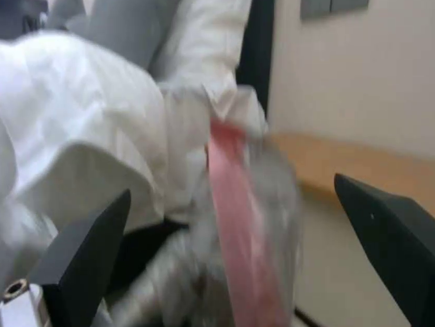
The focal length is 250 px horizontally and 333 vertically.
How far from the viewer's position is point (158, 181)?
1.464ft

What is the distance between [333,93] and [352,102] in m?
0.054

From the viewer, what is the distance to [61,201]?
38.3cm

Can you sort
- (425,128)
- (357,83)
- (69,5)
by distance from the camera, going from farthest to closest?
(69,5) → (357,83) → (425,128)

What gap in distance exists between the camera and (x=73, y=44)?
38.1cm

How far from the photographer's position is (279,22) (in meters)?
0.760

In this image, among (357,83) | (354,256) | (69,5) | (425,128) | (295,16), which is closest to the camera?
(354,256)

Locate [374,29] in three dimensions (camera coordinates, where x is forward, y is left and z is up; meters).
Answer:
(0.576, -0.358, 0.227)

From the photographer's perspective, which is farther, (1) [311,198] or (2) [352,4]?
(2) [352,4]

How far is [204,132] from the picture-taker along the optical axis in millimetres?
630

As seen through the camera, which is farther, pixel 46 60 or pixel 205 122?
pixel 205 122

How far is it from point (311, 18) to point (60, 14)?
108.2 centimetres

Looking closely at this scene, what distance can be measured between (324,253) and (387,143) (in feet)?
1.128

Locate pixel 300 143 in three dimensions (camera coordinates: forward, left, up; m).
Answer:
(0.596, -0.193, 0.036)

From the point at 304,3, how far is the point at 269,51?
13.8cm

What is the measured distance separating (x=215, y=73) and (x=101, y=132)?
1.368 feet

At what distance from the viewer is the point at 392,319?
304 mm

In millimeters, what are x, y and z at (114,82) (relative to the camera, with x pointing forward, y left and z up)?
(387, 158, 94)

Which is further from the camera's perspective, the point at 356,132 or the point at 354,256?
the point at 356,132

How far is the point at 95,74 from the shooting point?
356mm

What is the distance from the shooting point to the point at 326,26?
0.658 meters

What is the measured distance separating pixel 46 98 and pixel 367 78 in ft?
2.114

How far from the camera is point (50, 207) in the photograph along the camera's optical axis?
374mm
